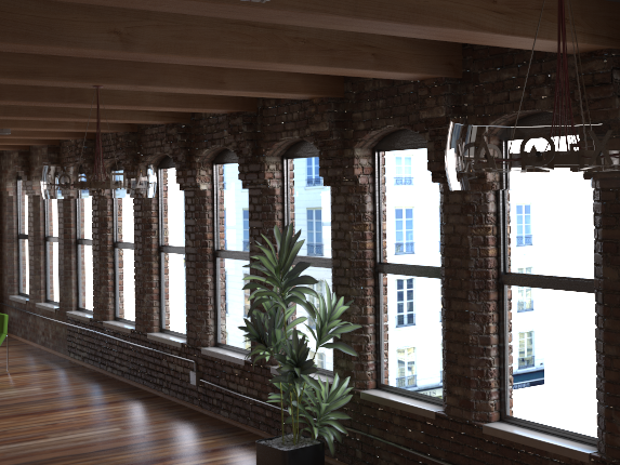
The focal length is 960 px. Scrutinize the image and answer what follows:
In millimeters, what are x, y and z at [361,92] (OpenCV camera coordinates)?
(423, -1140, 7745)

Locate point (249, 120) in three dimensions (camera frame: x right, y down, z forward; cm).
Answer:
(-58, -107, 915)

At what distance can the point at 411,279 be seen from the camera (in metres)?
7.62

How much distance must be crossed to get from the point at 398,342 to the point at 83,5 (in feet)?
12.7

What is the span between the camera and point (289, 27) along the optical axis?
233 inches

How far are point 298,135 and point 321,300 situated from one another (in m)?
1.63

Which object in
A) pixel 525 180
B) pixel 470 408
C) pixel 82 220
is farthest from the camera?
pixel 82 220

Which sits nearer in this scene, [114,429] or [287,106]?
[287,106]

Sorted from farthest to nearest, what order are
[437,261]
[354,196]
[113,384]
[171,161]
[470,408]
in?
[113,384] > [171,161] > [354,196] > [437,261] > [470,408]

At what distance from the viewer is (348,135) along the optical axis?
791 centimetres

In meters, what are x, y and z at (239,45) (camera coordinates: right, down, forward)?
(-0.42, -1.12, 5.75)

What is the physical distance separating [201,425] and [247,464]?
1.56 m

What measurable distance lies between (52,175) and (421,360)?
3.13 m

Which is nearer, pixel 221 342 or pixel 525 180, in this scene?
pixel 525 180

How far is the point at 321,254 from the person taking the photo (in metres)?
8.75

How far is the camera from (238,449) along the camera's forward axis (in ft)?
29.1

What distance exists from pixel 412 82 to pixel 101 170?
2.38m

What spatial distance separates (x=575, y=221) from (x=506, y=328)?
0.98 m

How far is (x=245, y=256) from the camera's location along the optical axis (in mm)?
9881

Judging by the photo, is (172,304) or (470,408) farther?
(172,304)

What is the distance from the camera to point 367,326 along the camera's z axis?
7.99m

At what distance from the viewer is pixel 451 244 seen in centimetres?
695

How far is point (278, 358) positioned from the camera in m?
7.58
